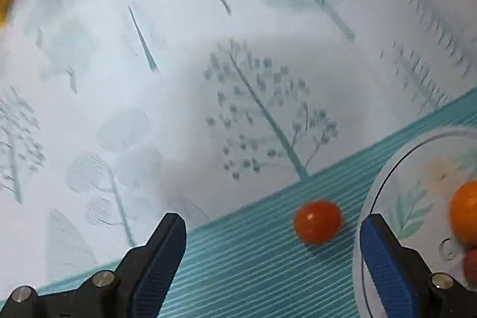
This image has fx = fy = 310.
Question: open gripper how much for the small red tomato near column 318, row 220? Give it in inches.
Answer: roughly 1.1 inches

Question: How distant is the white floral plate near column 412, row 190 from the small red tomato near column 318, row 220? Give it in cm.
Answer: 8.0 centimetres

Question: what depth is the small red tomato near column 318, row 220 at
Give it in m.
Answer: That's 0.169 metres.

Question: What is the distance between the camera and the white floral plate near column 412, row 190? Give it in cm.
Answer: The white floral plate near column 412, row 190 sits about 19.8 centimetres away.

